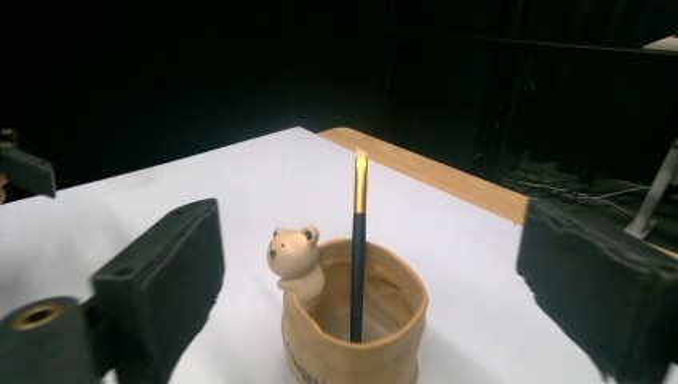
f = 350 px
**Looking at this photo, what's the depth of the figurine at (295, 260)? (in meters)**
0.172 meters

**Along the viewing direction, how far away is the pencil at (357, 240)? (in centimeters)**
19.7 centimeters

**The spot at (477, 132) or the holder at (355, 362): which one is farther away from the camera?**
the spot at (477, 132)

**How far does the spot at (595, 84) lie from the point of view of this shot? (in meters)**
1.594 meters

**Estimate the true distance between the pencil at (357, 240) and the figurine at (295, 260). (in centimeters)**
4.1 centimeters

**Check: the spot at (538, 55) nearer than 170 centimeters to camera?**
yes

